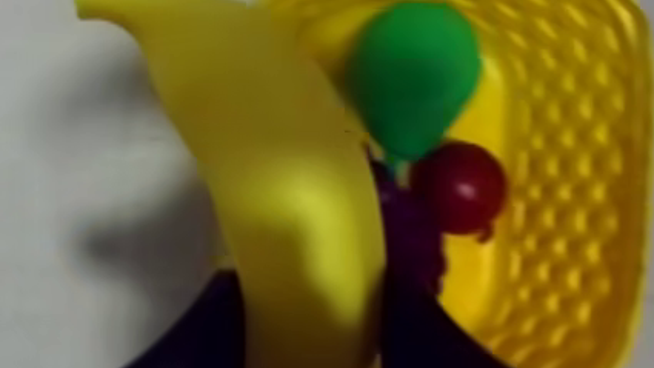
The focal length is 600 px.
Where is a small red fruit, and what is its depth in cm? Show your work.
Position in the image: (457, 177)
Opposite edges: (436, 150), (490, 223)
Size in pixels = √((490 − 436)² + (223 − 150)²) = 91 px
True size ≈ 4.5 cm
Depth = focal length × true size / size in pixels = 600 × 4.5 / 91 = 29.7 cm
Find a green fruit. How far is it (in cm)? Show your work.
Position in the image: (414, 60)
Opposite edges: (369, 132), (453, 9)
Size in pixels = √((453 − 369)² + (132 − 9)²) = 149 px
True size ≈ 6.9 cm
Depth = focal length × true size / size in pixels = 600 × 6.9 / 149 = 27.8 cm
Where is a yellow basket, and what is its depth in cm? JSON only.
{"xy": [540, 294], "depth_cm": 29.0}
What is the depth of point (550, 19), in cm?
27.9
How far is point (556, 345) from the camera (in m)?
0.262
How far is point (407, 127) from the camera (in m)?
0.272
